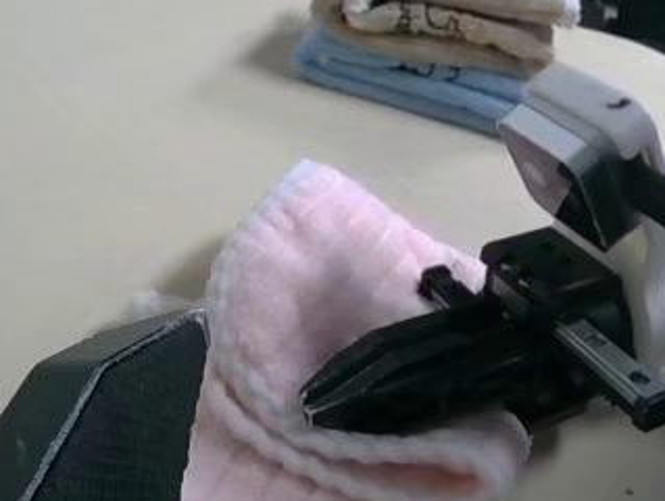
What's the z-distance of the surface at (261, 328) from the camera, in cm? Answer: about 26.6 centimeters
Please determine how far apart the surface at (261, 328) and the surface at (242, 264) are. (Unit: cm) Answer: about 2.5 centimeters
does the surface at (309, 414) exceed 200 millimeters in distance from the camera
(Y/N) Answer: Y
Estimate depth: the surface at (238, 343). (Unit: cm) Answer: about 25.9 centimeters
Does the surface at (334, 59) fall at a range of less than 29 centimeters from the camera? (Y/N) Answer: N
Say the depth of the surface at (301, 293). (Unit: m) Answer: about 0.284 meters
